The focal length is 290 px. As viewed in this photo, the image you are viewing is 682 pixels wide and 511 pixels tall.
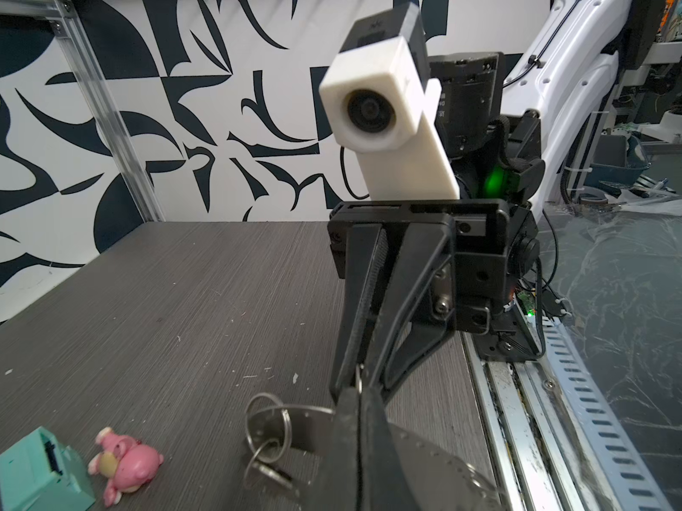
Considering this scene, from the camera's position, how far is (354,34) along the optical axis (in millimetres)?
111

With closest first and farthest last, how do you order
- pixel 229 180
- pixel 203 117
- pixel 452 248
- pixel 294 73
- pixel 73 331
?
pixel 452 248 → pixel 73 331 → pixel 294 73 → pixel 203 117 → pixel 229 180

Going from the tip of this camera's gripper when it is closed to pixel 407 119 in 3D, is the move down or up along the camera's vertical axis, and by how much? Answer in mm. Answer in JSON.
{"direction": "up", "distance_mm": 93}

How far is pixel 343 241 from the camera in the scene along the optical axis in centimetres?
16.6

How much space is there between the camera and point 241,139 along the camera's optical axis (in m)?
0.664

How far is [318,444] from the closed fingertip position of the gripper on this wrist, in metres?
0.032

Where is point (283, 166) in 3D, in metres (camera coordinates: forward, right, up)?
(0.684, -0.135, 0.200)

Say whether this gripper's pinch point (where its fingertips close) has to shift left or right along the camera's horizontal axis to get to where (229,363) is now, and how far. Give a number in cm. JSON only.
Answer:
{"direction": "left", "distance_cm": 14.7}

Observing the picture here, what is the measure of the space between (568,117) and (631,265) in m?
0.313

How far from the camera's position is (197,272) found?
0.555 metres

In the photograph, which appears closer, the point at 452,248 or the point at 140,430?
the point at 452,248

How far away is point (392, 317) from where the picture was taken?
119mm

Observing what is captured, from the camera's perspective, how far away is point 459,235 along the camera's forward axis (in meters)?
0.147

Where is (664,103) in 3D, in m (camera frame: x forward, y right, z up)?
(0.863, 1.071, 0.471)

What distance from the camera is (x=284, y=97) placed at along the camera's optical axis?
0.602 m

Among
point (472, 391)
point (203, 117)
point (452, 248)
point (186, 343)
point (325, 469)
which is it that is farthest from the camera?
point (203, 117)

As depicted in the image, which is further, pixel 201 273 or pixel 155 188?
pixel 155 188

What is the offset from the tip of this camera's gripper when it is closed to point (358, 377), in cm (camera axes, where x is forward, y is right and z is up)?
(1.4, 0.2, 0.4)

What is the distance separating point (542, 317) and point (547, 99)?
10.72 inches

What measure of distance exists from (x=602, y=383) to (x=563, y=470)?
0.381 ft

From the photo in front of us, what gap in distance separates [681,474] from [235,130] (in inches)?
32.01

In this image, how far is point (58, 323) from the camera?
479mm

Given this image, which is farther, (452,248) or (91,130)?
(91,130)

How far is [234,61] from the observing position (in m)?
0.580

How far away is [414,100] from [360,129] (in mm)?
23

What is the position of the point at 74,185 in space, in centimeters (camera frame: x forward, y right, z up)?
(62.6, -55.5, 13.9)

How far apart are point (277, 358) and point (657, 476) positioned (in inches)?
15.28
